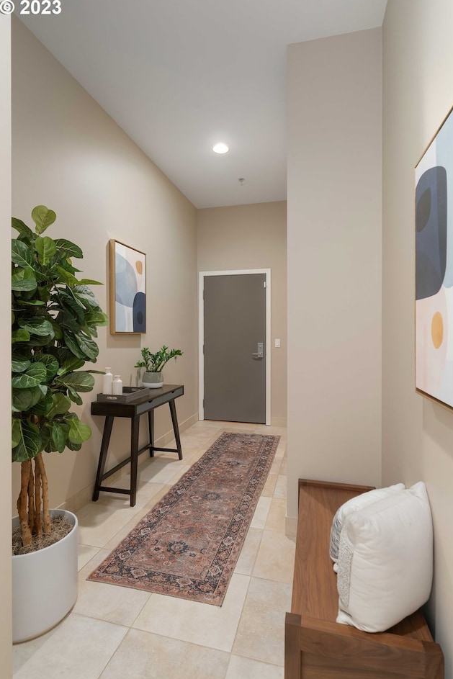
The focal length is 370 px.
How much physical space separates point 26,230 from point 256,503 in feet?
7.29

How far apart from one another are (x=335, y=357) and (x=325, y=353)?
0.20 feet

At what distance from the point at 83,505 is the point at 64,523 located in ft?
3.07

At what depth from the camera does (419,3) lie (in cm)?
132

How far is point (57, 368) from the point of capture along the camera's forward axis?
1.61m

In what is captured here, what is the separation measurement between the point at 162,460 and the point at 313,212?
259cm

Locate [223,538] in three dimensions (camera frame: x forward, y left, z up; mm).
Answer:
(2203, 17, -1178)

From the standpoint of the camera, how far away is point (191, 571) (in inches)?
74.8

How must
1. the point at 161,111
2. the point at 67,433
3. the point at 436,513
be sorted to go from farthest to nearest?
the point at 161,111 → the point at 67,433 → the point at 436,513

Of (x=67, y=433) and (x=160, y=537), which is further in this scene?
(x=160, y=537)

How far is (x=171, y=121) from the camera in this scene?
3063 millimetres

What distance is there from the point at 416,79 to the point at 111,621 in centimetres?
244

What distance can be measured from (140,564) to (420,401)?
1.62m

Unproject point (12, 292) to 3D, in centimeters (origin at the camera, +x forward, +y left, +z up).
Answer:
(148, 85, 18)

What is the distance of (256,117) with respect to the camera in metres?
3.03

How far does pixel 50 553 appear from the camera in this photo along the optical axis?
1.52 meters

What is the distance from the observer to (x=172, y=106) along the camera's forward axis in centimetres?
287

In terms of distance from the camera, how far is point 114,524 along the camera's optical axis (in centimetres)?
236

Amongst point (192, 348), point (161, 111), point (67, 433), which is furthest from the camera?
point (192, 348)

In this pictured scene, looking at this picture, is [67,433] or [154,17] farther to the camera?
[154,17]

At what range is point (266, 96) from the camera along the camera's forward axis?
109 inches

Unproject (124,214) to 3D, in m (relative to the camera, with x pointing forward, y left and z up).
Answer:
(3.17, 0.87, 1.06)

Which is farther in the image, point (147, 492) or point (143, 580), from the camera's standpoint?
point (147, 492)
